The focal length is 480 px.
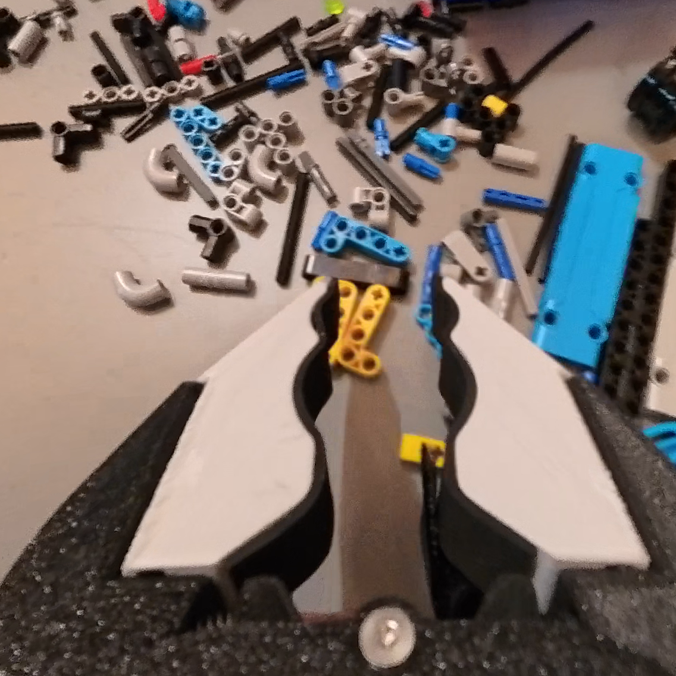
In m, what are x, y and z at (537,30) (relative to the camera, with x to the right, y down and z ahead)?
(0.090, -0.138, 0.203)

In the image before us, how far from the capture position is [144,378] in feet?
0.591

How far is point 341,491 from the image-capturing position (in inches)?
6.34

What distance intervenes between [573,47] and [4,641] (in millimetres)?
257

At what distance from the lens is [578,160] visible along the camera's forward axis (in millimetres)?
180

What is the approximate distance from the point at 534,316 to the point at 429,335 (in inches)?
1.56

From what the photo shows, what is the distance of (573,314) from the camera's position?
0.522 ft

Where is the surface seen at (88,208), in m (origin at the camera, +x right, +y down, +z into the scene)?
(-0.096, -0.051, 0.202)

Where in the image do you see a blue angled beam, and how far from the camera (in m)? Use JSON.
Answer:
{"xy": [359, 238], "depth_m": 0.182}

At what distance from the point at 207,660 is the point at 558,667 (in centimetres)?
3.6

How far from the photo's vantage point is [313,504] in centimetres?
7.2

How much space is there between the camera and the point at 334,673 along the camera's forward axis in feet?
0.162

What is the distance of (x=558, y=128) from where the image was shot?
189 millimetres

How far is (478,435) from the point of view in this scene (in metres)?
0.079

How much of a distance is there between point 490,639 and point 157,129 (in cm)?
21.9
